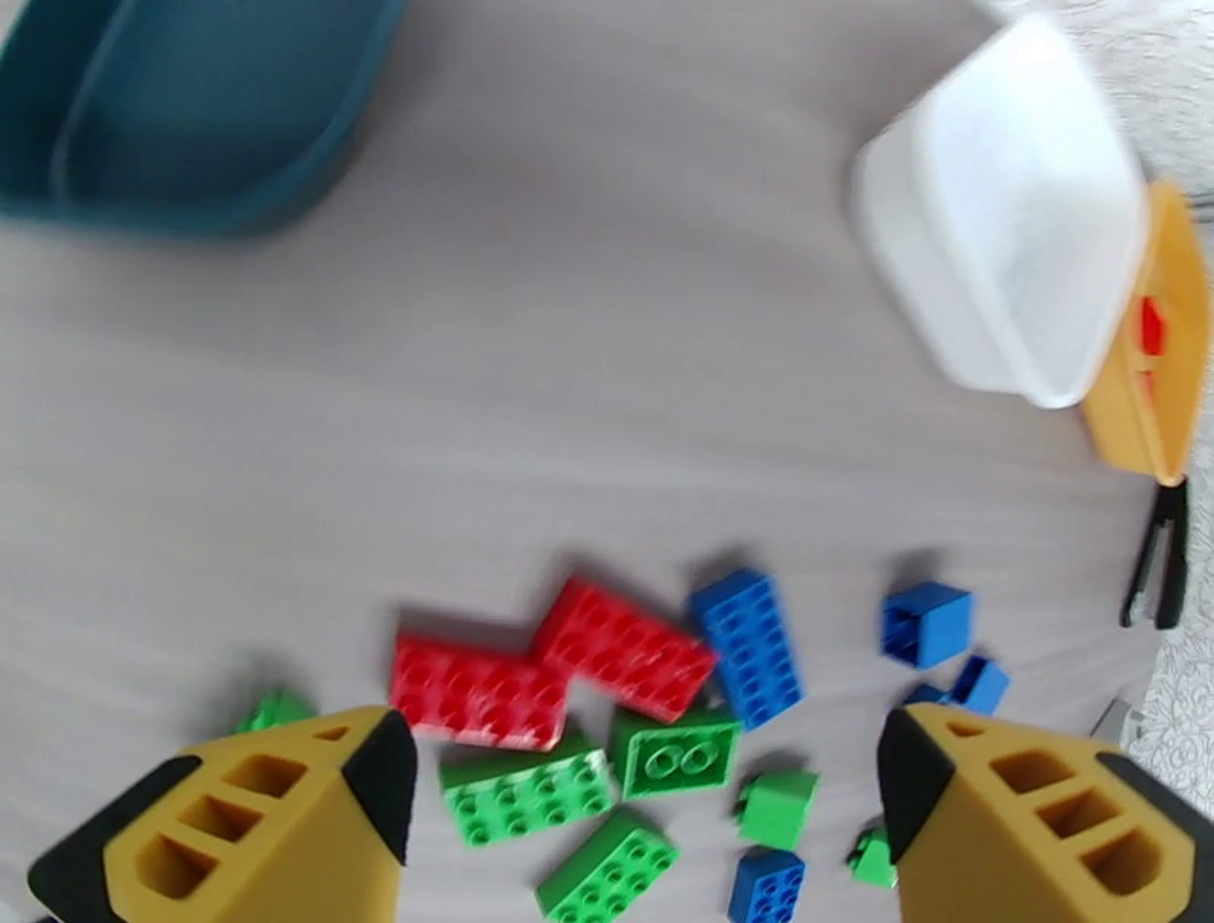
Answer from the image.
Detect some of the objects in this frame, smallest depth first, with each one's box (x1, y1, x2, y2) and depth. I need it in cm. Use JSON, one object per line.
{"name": "red toy brick", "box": [390, 633, 568, 750], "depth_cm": 20.0}
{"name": "green toy brick", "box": [440, 727, 615, 847], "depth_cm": 21.0}
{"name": "green toy brick", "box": [536, 809, 678, 923], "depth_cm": 22.8}
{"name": "red toy brick", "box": [531, 577, 716, 723], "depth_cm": 22.9}
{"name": "green toy brick", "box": [612, 709, 741, 800], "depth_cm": 22.9}
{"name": "blue toy brick", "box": [689, 569, 804, 730], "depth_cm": 24.1}
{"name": "green toy brick", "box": [739, 771, 819, 852], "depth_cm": 25.5}
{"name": "blue toy brick", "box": [728, 850, 806, 923], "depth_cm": 25.9}
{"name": "blue toy brick", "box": [882, 581, 973, 669], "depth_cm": 26.8}
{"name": "green toy brick", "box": [848, 827, 898, 888], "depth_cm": 29.2}
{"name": "blue toy brick", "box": [950, 654, 1011, 715], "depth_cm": 31.4}
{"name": "white plastic container", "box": [853, 15, 1149, 407], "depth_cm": 31.9}

